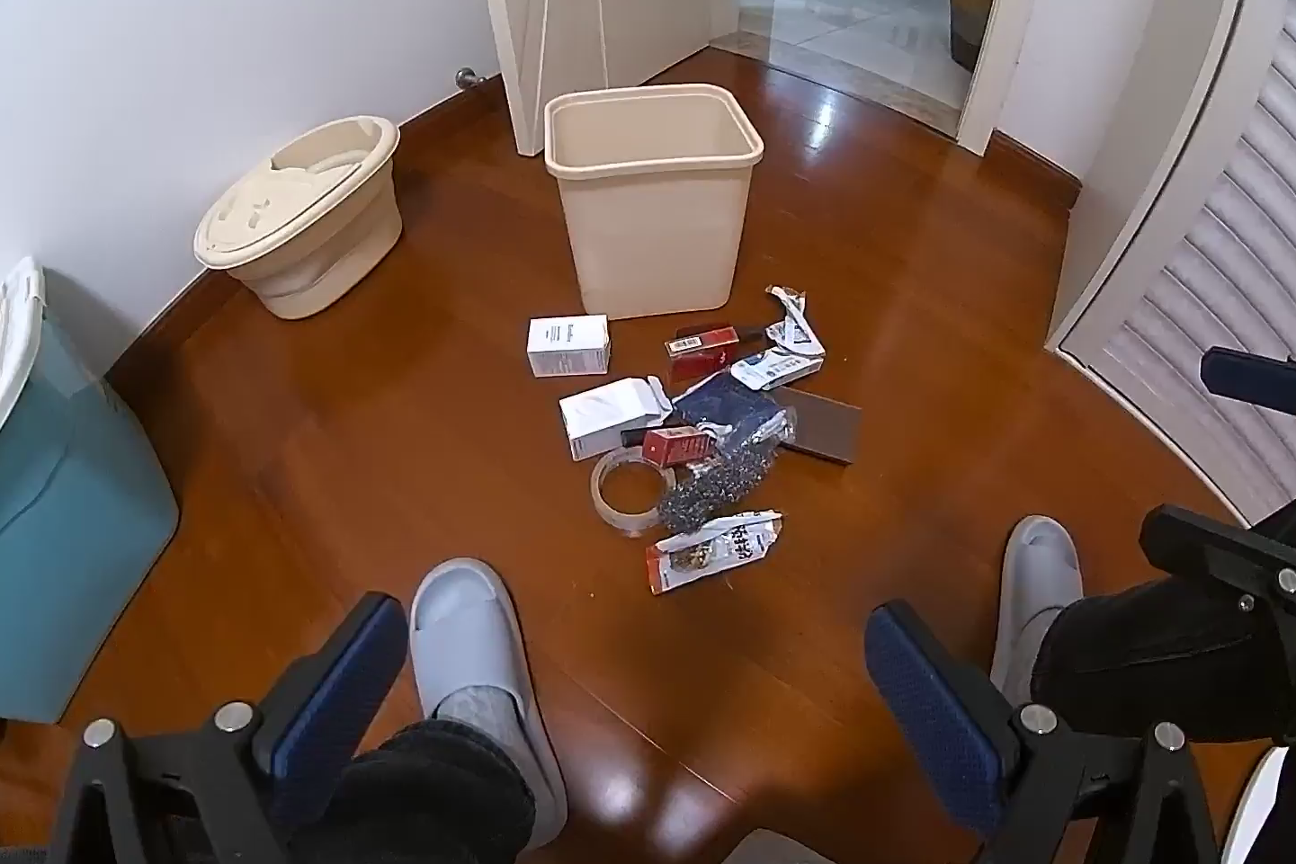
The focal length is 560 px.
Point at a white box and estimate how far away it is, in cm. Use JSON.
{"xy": [567, 343], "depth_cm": 66.5}
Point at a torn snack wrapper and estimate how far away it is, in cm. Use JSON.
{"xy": [711, 550], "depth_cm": 56.5}
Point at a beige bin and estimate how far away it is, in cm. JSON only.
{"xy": [650, 229], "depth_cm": 61.2}
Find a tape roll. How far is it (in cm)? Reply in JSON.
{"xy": [626, 492], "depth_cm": 62.0}
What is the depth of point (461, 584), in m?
0.53
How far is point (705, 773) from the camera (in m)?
0.47
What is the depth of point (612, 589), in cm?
56.6
